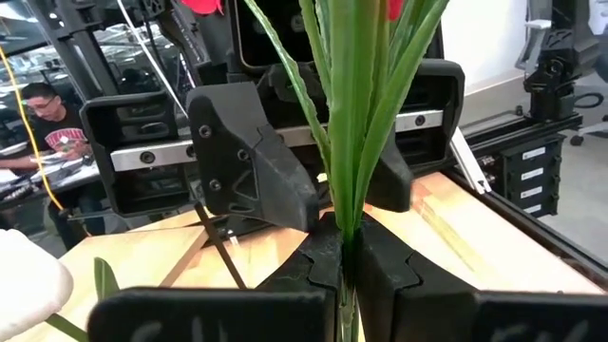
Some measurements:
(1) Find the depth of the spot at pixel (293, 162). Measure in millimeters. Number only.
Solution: 112
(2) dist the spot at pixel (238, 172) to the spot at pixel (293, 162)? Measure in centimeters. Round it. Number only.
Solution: 3
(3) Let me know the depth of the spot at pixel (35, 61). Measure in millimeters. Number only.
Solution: 2650
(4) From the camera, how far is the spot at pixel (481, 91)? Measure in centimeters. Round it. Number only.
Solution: 281
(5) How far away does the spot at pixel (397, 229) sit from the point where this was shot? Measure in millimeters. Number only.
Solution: 476
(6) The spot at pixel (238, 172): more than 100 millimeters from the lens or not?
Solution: yep
